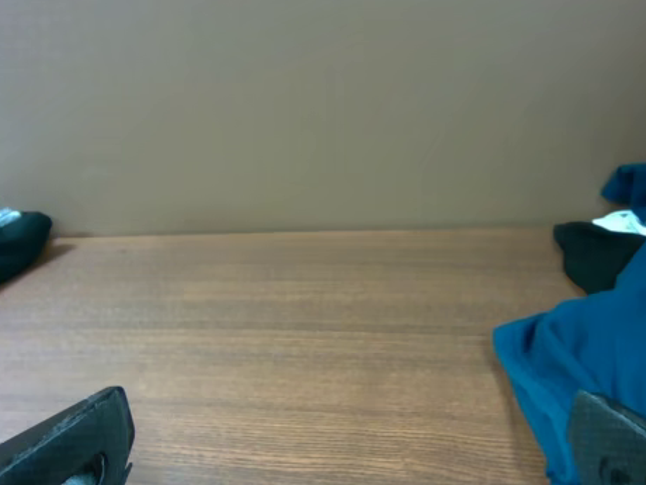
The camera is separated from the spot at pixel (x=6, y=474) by 6.5cm.
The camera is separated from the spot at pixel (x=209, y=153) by 62.3cm.
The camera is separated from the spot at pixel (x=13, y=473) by 6.6cm.
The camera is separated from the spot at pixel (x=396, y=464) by 29.1cm.
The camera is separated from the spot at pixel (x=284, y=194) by 63.4cm.
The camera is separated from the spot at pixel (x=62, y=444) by 7.5cm.
